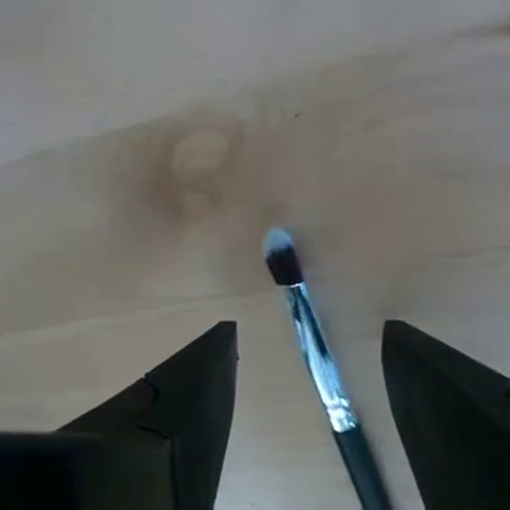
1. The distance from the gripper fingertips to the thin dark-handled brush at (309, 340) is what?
Around 0.7 cm.
